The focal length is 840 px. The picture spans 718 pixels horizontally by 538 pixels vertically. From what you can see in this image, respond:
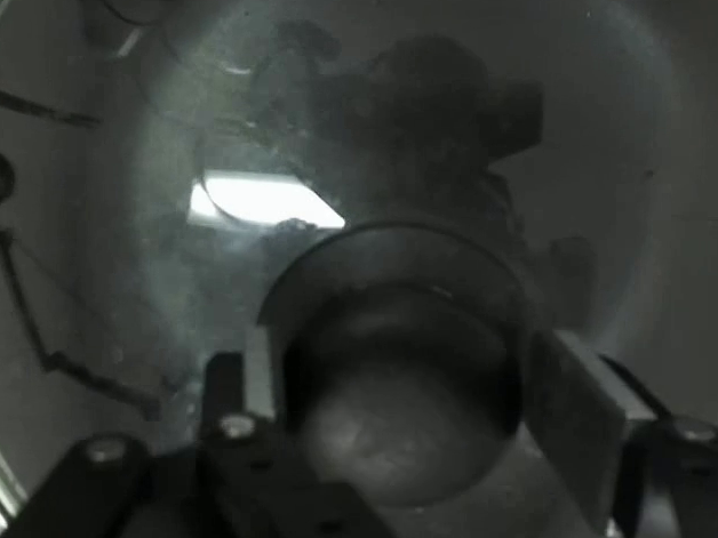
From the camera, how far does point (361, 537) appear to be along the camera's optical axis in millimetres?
94

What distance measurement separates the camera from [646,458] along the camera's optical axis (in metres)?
0.126

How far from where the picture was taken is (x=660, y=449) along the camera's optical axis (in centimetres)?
12.6

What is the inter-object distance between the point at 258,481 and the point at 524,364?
7.6cm

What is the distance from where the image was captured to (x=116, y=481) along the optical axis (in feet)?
0.348

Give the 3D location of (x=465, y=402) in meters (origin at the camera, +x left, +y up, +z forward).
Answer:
(-0.019, -0.025, 0.158)

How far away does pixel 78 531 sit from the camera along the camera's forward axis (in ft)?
0.316

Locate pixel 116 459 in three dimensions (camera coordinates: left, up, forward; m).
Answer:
(0.033, -0.026, 0.110)

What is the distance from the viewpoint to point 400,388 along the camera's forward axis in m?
0.157

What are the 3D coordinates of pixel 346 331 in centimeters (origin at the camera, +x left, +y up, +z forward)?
(0.3, -1.2, 15.9)

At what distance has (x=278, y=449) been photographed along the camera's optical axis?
119 mm

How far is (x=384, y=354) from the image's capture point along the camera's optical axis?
0.158 meters

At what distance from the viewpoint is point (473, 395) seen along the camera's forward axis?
159 mm
